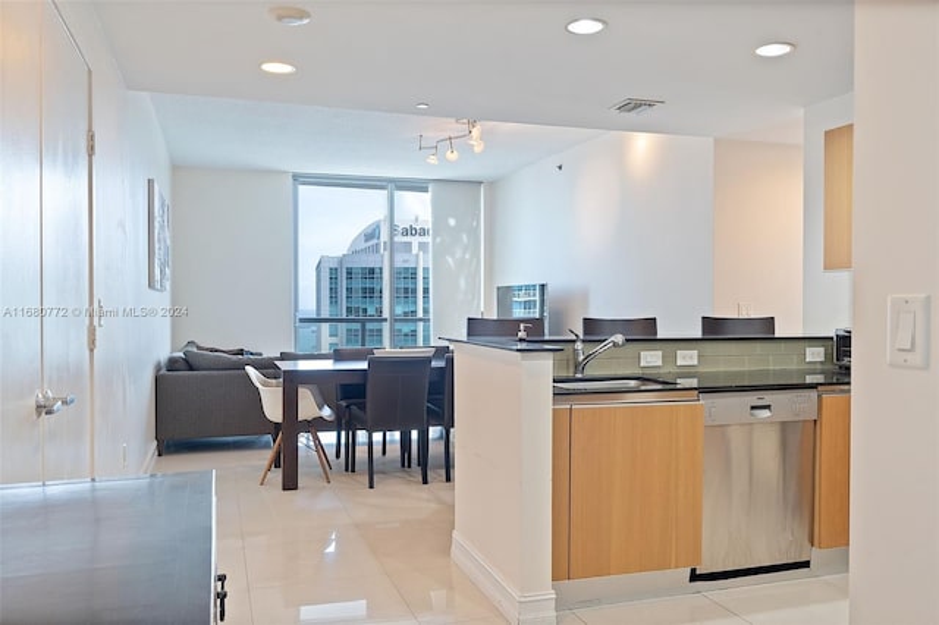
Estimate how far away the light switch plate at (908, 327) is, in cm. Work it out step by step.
Edges: (909, 294), (909, 368)
Physical size ≈ 11.0 cm
Size in the image = 368 - 294 = 74 px
Focal length ≈ 720 px
Depth = focal length × physical size / size in the image = 720 × 11.0 / 74 = 107.0 cm
